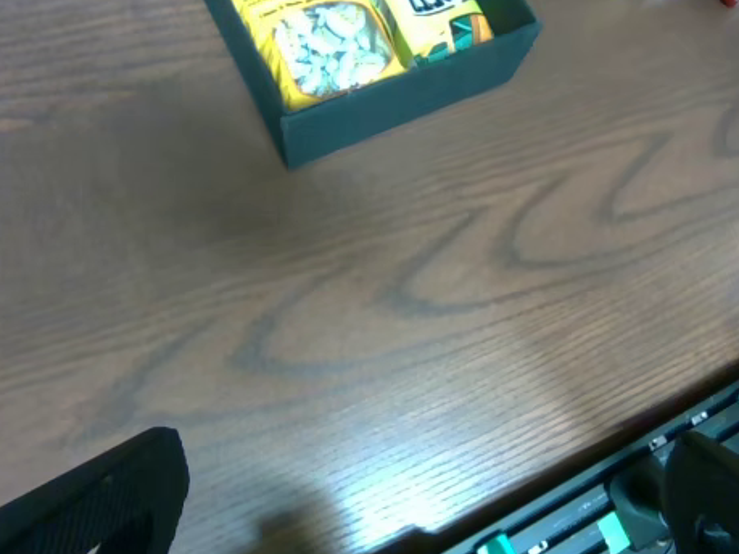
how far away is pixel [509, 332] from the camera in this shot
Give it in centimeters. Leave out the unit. 39.6
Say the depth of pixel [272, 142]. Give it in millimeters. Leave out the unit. 410
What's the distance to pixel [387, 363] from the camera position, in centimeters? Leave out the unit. 38.4
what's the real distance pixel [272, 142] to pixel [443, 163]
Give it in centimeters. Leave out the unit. 13.4
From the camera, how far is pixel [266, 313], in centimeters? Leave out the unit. 38.4
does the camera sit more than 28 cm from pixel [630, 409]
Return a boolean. True
